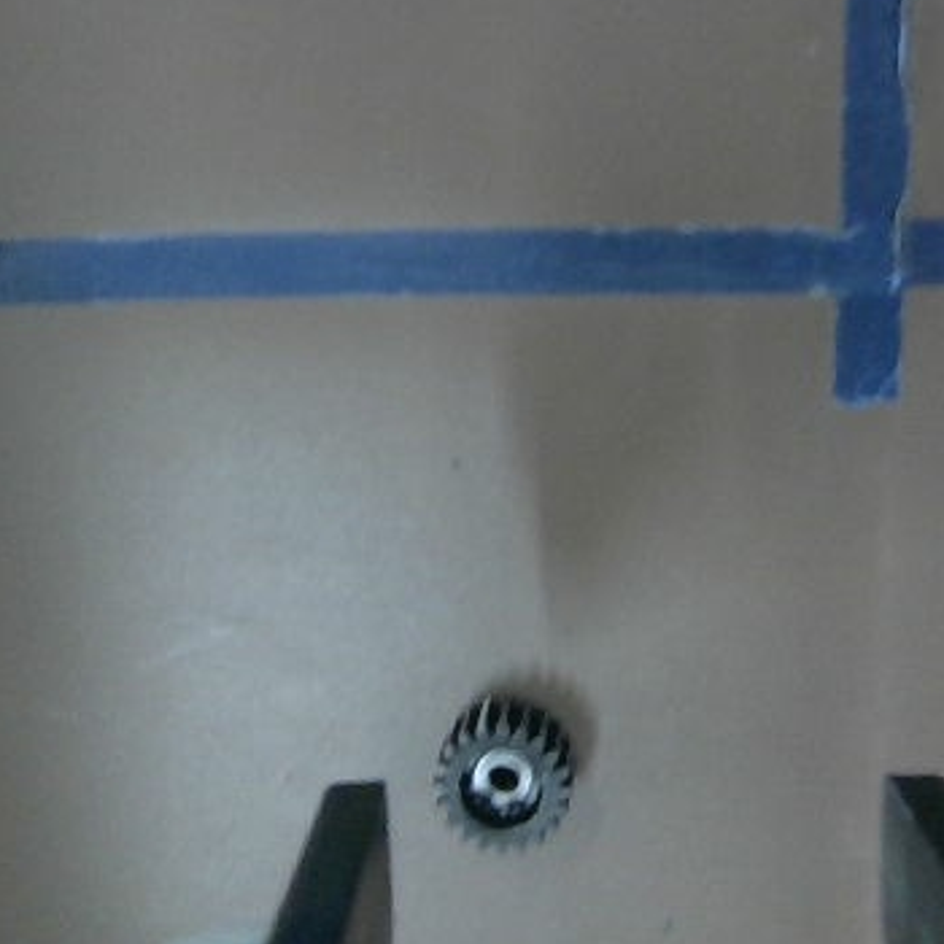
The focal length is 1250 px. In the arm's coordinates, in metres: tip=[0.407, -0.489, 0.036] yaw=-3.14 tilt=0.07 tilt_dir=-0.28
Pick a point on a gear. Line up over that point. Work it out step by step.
Gear: at (508, 772)
Where the gripper would land: (632, 722)
Offset right in the picture ≈ -0.020 m
Offset up in the picture ≈ -0.008 m
Picture right, in the arm's axes = (cos(yaw), sin(yaw)) = (cos(-3.14), sin(-3.14)) = (-1.000, -0.002)
Picture up, in the arm's axes = (-sin(yaw), cos(yaw)) = (0.002, -1.000)
Move = offset right · picture right + offset up · picture up = -0.020 · (-1.000, -0.002) + (-0.008) · (0.002, -1.000) = (0.020, 0.008) m
Goal = tip + move = (0.407, -0.489) + (0.020, 0.008) = (0.427, -0.481) m
Distance to move = √(0.020² + 0.008²) = 0.022 m
Lined up already (within 0.02 m)? 0.022 ≥ 0.02, so no
